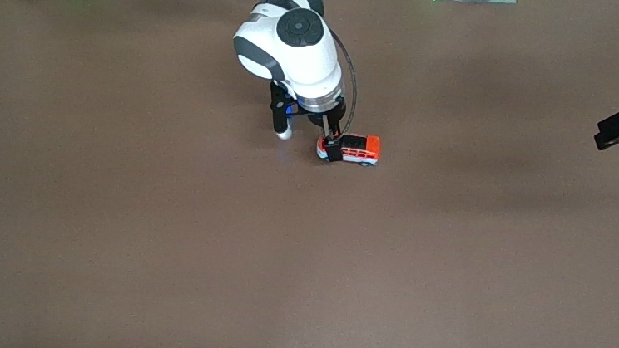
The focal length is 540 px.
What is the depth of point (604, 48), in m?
1.201
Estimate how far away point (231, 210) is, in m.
1.086
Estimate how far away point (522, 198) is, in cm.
109.3
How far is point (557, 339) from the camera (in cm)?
100.8
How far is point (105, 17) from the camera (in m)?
1.230
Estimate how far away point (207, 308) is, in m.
1.025
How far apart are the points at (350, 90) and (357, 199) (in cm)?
24.6
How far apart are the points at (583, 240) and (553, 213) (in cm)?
7.3
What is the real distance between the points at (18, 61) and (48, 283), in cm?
50.4
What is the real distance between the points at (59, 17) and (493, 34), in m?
0.978
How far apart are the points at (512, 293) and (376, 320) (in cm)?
26.8
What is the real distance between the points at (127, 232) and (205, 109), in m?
0.306
